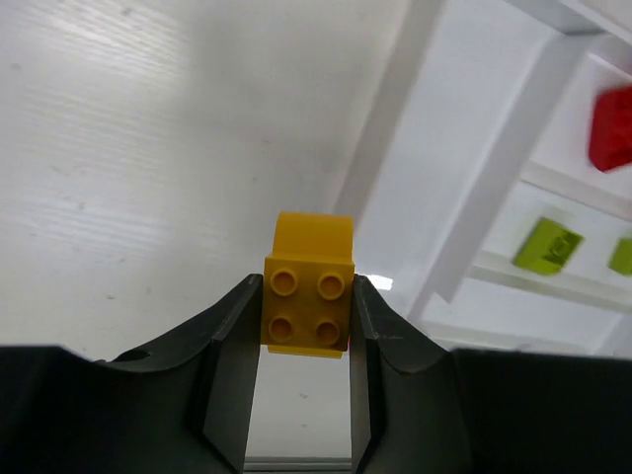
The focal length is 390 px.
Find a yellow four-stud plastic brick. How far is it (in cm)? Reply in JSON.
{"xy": [308, 306], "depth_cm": 13.9}
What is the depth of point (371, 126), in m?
0.26
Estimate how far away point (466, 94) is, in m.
0.27
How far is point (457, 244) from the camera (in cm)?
30.6
